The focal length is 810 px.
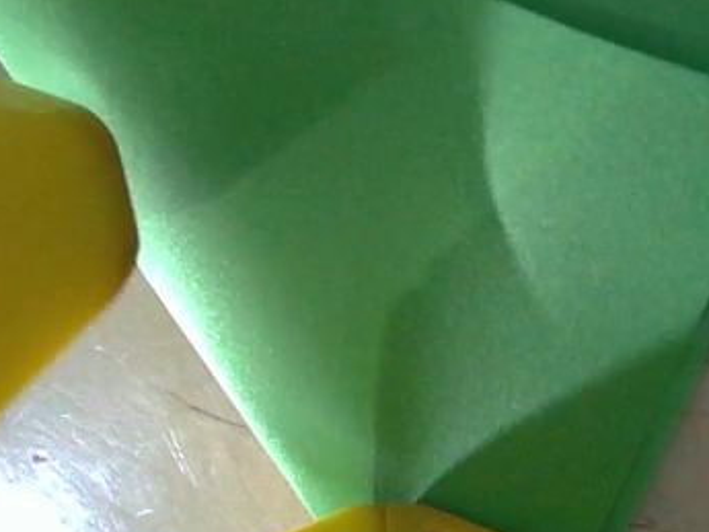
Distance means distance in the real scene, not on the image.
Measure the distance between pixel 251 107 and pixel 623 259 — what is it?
0.039m

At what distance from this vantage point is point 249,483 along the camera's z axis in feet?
0.349

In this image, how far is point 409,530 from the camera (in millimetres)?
82

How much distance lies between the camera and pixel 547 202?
0.224ft

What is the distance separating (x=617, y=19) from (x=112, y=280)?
45mm

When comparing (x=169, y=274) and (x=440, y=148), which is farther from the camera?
(x=169, y=274)

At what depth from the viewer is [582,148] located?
0.213 ft

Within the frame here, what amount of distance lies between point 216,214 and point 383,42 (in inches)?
1.12

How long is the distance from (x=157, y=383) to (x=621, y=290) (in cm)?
6.6

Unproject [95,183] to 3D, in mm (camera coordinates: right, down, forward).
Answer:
(-20, -7, 64)

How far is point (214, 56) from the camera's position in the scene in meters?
0.081

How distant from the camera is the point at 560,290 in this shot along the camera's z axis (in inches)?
2.78

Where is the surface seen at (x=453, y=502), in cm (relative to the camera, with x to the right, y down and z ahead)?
(1.0, 2.5, 8.6)

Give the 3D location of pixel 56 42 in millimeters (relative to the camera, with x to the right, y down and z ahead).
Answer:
(-35, -26, 94)

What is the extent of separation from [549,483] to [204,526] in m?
0.057

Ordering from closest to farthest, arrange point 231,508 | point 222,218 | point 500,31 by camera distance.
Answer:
point 500,31, point 222,218, point 231,508

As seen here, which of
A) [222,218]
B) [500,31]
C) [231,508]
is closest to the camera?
[500,31]

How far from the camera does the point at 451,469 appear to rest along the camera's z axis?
8.4cm

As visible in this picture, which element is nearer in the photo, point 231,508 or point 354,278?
point 354,278

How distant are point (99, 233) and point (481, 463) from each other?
4.4cm

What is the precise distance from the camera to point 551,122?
0.065m

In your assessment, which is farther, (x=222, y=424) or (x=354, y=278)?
(x=222, y=424)

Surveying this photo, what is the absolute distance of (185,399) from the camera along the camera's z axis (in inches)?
4.23
